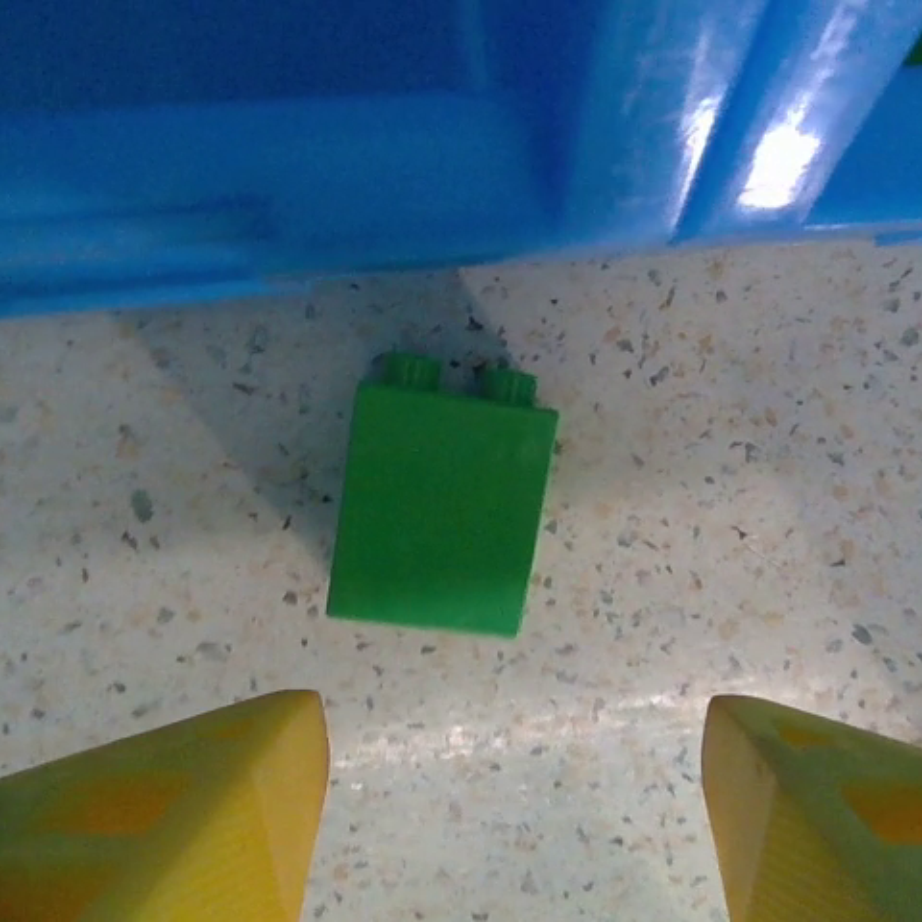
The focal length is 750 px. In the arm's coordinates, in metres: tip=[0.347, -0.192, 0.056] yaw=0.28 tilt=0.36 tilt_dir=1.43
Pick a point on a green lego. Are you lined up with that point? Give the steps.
Green lego: at (442, 504)
Going straight down, the gripper lands at: (487, 645)
Offset right in the picture ≈ -0.007 m
Offset up in the picture ≈ 0.024 m
Picture right, in the arm's axes = (cos(yaw), sin(yaw)) = (cos(0.28), sin(0.28)) = (0.961, 0.276)
Picture up, in the arm's axes = (-sin(yaw), cos(yaw)) = (-0.276, 0.961)
Move = offset right × picture right + offset up × picture up = -0.007 × (0.961, 0.276) + 0.024 × (-0.276, 0.961) = (-0.013, 0.021) m
Target = tip + move = (0.347, -0.192) + (-0.013, 0.021) = (0.334, -0.171) m
Length of the move = √((-0.013)² + 0.021²) = 0.025 m
Lined up (within 0.02 m)? 0.025 ≥ 0.02, so no
